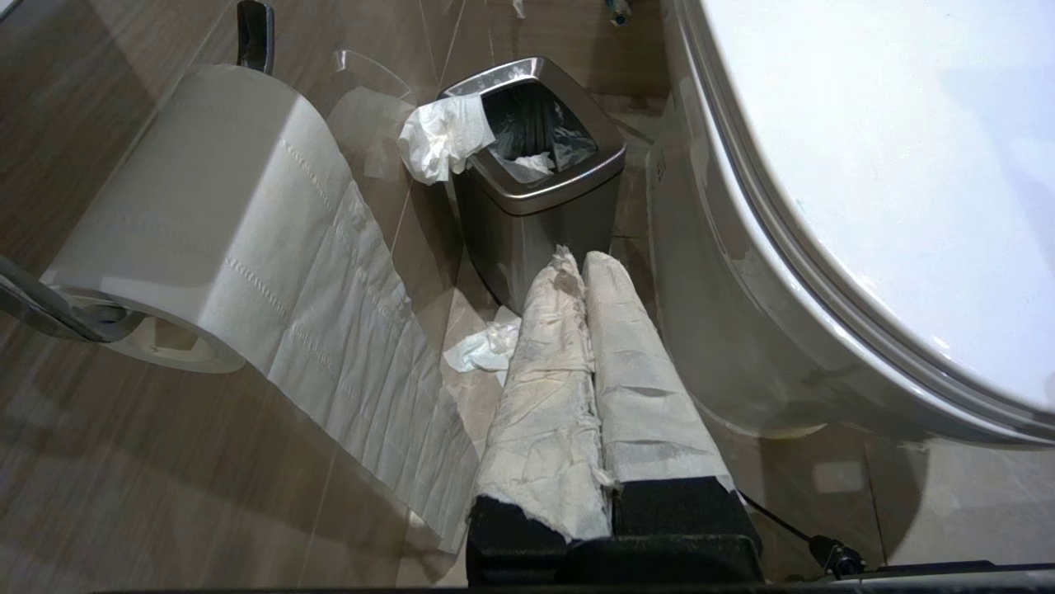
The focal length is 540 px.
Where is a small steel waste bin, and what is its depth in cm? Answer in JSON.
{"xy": [525, 217], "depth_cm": 61.4}
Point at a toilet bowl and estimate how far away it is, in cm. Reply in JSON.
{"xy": [851, 157], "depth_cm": 38.9}
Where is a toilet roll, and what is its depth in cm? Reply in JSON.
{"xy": [225, 240], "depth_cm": 17.2}
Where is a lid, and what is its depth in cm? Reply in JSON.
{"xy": [888, 96], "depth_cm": 41.8}
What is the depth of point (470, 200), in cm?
67.7
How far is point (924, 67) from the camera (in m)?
0.43
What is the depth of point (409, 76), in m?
0.60
